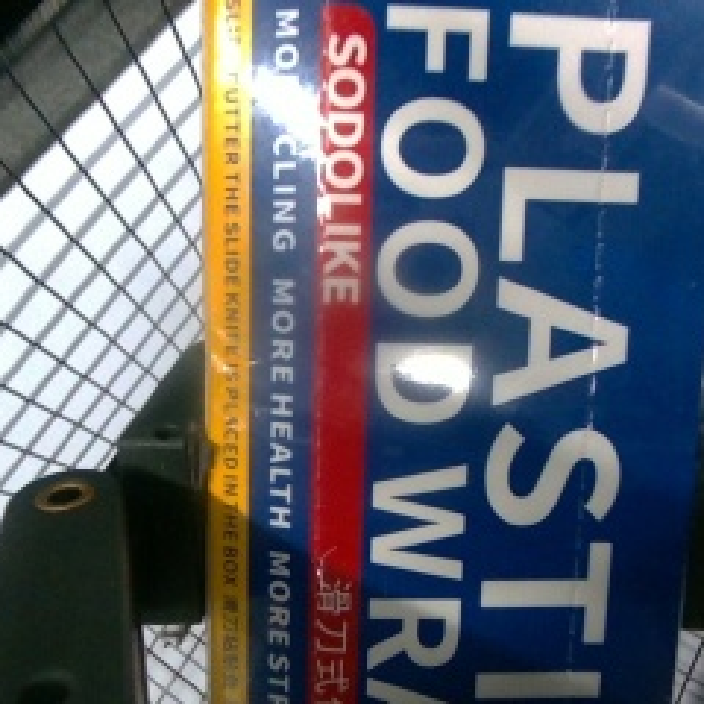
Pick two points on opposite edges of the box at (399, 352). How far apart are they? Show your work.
Physical size ≈ 4.5 cm
Opposite edges: (209, 352), (702, 352)
Apparent size = 702 − 209 = 493 px
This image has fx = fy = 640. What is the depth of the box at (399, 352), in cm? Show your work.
Depth = focal length × physical size ÷ apparent size = 640 × 4.5 ÷ 493 = 5.8 cm
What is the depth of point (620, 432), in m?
0.058
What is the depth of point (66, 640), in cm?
4.6
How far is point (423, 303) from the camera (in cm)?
5.6
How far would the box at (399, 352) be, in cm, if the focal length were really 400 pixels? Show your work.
Depth = focal length × physical size ÷ apparent size = 400 × 4.5 ÷ 493 = 3.7 cm
